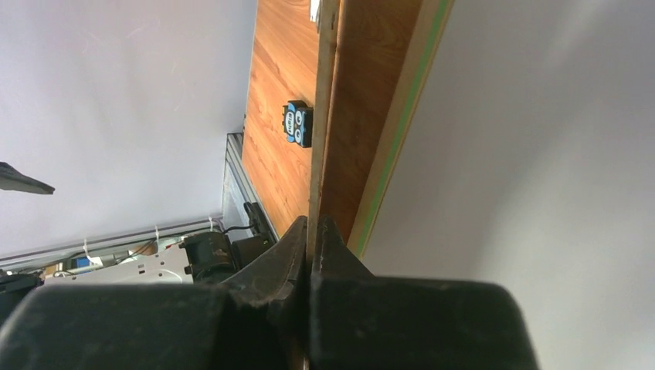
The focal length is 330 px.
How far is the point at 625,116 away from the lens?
156mm

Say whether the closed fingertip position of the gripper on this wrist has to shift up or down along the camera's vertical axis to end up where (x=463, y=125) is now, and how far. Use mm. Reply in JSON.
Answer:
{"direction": "up", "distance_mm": 59}

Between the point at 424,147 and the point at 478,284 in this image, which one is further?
the point at 424,147

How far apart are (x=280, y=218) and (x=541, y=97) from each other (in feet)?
1.451

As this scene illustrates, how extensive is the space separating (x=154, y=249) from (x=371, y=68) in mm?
794

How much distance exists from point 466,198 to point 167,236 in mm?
850

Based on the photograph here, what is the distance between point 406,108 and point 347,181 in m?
0.131

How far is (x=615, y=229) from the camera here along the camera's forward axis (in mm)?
166

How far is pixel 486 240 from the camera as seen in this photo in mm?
230

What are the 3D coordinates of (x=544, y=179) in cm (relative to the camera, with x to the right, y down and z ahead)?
(12.8, -0.2, 19.1)

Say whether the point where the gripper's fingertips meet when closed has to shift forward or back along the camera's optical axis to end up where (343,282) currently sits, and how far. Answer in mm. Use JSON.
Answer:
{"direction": "back", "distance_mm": 115}

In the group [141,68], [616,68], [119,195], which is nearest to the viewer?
[616,68]

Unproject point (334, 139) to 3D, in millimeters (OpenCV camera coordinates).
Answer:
(12, -51, 384)

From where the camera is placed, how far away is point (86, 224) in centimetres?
77.5

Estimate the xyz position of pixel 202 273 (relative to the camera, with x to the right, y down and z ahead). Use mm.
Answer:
(-187, 139, 509)

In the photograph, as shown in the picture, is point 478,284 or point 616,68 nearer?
point 478,284

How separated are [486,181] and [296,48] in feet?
1.012

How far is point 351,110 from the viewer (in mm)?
348

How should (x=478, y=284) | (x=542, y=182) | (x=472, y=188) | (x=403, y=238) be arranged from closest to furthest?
(x=478, y=284), (x=542, y=182), (x=472, y=188), (x=403, y=238)

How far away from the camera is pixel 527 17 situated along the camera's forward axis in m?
0.186

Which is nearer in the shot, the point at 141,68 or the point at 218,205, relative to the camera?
the point at 141,68

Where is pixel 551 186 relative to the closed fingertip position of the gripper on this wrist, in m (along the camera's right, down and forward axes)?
(0.136, -0.016, 0.039)

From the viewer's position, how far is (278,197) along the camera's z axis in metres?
0.562

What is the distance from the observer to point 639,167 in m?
0.154

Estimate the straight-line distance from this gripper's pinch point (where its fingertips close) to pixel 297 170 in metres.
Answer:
0.335

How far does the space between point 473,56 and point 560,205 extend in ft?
0.351

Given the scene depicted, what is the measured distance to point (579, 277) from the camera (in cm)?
18.3
